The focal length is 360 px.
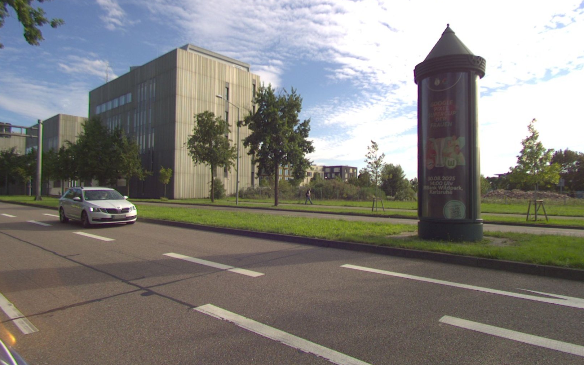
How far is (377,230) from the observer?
32.6ft

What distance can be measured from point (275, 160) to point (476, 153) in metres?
23.2

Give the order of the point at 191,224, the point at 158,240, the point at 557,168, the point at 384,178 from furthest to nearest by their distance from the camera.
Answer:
the point at 384,178 > the point at 557,168 > the point at 191,224 > the point at 158,240

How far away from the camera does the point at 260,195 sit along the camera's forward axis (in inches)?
2507

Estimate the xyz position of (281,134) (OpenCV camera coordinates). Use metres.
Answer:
(-0.87, -3.90, 30.10)

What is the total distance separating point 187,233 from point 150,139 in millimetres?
55568

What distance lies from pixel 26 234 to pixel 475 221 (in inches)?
516

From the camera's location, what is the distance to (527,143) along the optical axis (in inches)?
753

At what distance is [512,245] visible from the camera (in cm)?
733

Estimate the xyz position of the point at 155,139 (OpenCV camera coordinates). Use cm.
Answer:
(-2309, -705, 6099)

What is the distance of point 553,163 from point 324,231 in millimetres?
14850

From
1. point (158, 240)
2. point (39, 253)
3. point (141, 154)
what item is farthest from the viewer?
point (141, 154)

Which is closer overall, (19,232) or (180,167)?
(19,232)

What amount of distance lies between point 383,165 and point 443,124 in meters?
16.2

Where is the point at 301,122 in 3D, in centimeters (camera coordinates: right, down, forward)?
(90, -541, 3336)

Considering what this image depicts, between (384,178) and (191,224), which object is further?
(384,178)

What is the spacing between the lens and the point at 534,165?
19.2 m

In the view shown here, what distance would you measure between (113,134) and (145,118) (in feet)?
19.7

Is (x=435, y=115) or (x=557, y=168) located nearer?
(x=435, y=115)

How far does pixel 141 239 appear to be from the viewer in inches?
400

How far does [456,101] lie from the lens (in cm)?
847

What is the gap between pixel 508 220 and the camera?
61.1 ft

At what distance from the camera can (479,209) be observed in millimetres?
8433
